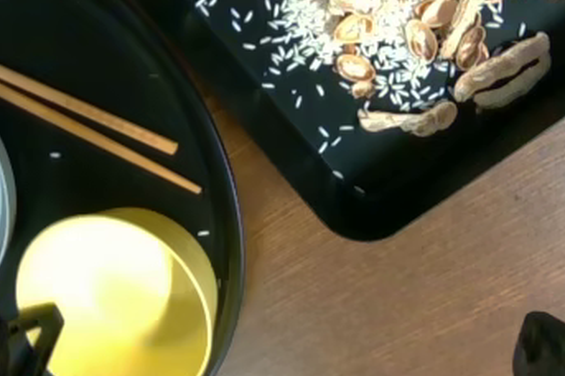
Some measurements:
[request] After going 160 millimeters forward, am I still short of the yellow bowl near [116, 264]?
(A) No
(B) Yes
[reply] (B)
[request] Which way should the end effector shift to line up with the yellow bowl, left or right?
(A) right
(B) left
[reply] (B)
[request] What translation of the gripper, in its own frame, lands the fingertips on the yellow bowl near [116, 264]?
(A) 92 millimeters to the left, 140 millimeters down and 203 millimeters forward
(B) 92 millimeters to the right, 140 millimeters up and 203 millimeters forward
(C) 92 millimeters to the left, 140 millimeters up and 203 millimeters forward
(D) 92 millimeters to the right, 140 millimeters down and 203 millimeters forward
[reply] (A)
